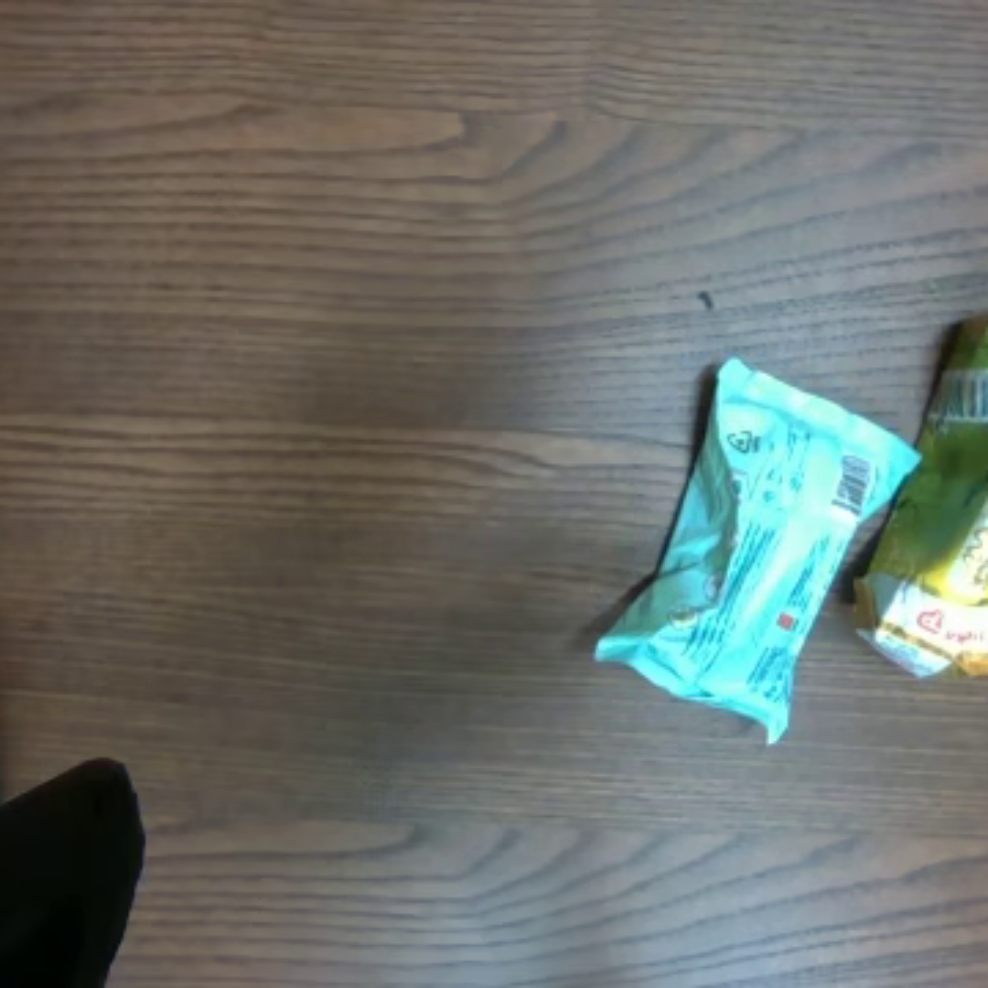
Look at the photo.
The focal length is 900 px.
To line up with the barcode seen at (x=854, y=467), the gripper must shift right.
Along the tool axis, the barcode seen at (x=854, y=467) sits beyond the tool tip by 23 cm.
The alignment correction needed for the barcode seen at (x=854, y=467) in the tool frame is 10 cm right and 6 cm down.
